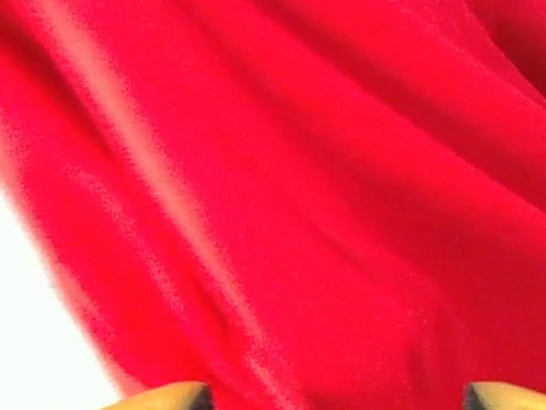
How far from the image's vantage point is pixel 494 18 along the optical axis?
0.888 ft

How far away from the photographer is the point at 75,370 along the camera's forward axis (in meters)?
0.293

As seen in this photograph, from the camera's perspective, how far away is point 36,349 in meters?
0.300

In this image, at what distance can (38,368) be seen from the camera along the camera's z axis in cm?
29.7

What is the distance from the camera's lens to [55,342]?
30.0 cm

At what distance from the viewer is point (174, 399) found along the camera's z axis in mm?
86
